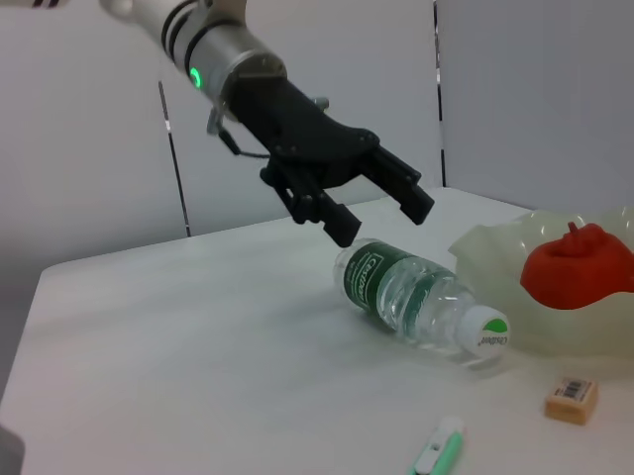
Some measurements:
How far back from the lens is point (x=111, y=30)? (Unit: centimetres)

Roughly 77.0 centimeters from the viewpoint.

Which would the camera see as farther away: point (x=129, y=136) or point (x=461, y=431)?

Point (x=129, y=136) is the more distant one.

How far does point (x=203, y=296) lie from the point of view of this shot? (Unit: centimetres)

The camera is 60.8 centimeters from point (x=203, y=296).

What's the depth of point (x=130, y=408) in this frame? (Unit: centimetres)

Looks like 41.6 centimeters.

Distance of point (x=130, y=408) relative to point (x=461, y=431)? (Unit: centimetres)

The distance is about 22.5 centimeters.

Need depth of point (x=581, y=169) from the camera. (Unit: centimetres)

Depth: 67.9 centimeters.

